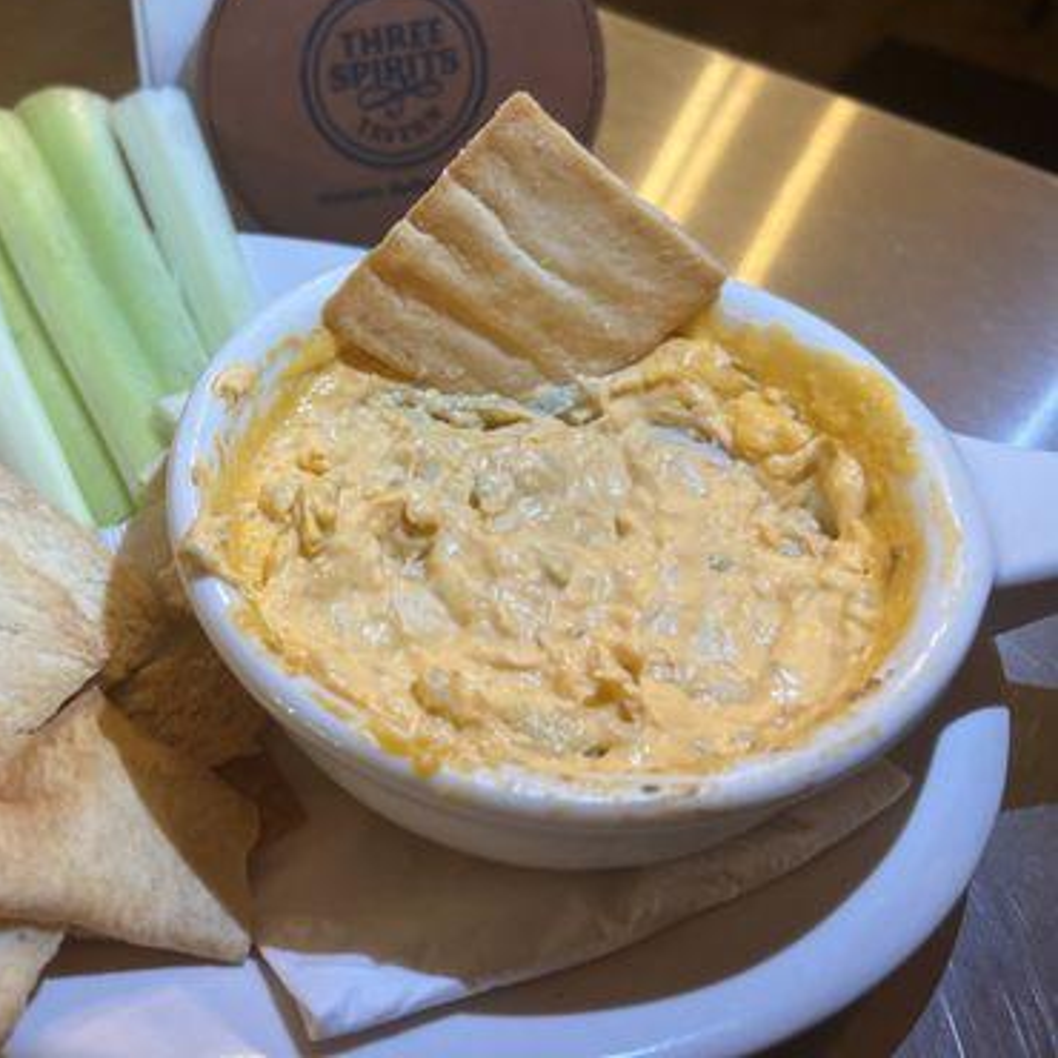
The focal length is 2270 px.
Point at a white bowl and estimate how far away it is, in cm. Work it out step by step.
Pixel: (624, 802)
Edge pixels: (230, 656), (1053, 561)
Size in pixels = √((1053 - 230)² + (656 - 561)²) = 828 px
Actual size ≈ 13.8 cm
Distance = focal length × actual size / size in pixels = 2270 × 13.8 / 828 = 37.8 cm
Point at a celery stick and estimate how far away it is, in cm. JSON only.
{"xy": [61, 284], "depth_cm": 50.6}
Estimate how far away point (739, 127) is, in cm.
62.2
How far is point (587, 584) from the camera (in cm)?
39.2
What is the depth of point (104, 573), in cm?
43.9
